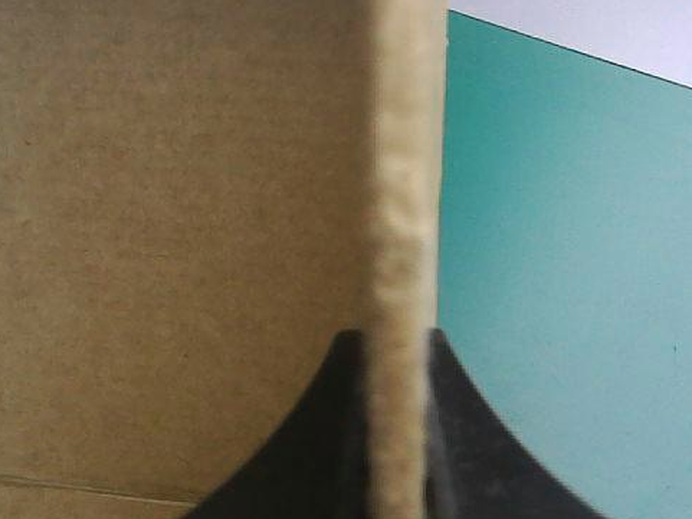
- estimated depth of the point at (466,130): 586 mm
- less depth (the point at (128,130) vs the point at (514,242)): the point at (128,130)
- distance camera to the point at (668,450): 444 mm
